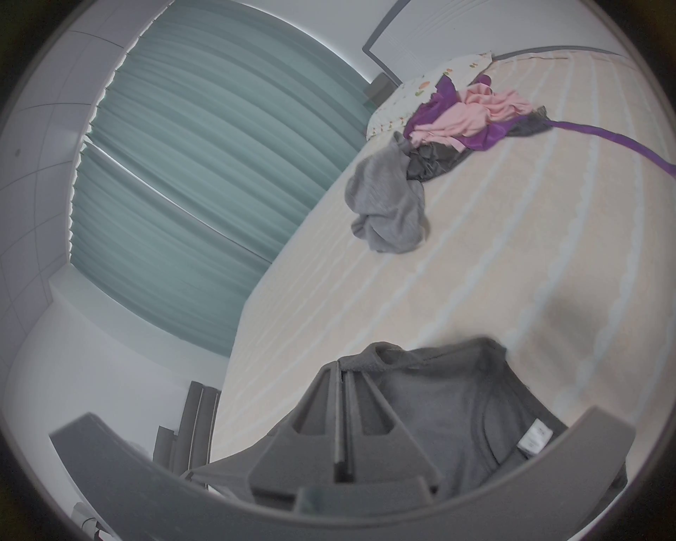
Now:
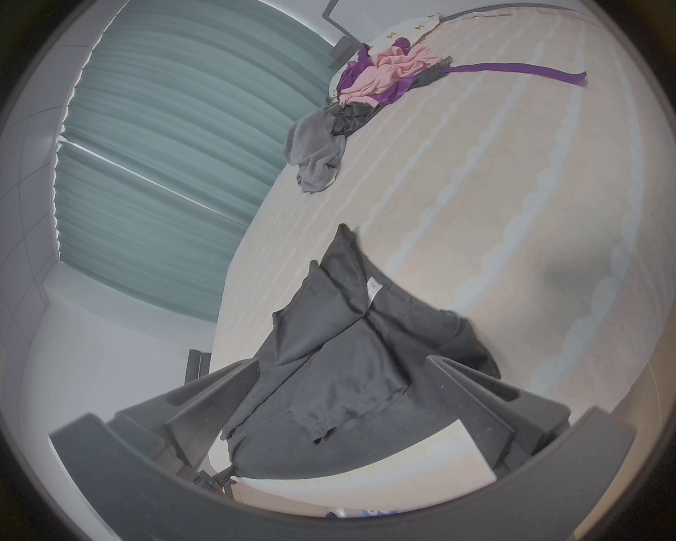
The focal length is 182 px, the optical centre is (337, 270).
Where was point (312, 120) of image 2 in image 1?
[387, 159]
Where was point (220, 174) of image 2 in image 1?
[246, 206]
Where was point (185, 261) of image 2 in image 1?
[199, 290]
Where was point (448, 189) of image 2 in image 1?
[617, 305]
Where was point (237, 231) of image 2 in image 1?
[258, 267]
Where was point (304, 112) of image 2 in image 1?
[337, 149]
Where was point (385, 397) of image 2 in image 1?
out of view
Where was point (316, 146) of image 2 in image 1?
[396, 192]
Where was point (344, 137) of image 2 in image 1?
[420, 184]
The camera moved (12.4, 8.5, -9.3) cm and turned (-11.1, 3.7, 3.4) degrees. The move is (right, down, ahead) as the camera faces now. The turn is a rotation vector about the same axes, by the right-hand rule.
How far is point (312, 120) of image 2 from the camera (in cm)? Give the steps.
Same point in image 1: (387, 159)
Lens distortion: too large to triangulate
Depth ≈ 36.1 cm
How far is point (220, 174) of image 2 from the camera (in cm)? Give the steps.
Same point in image 1: (246, 206)
Lens distortion: too large to triangulate
Depth ≈ 124.4 cm
